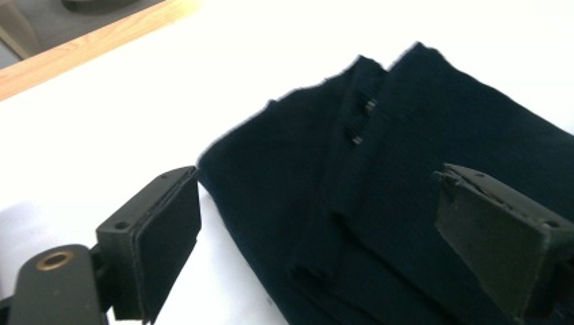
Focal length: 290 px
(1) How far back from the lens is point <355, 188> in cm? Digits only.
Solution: 17.4
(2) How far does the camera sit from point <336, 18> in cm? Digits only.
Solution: 31.5
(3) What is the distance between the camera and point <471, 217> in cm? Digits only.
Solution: 8.1
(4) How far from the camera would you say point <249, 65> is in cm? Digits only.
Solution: 28.4
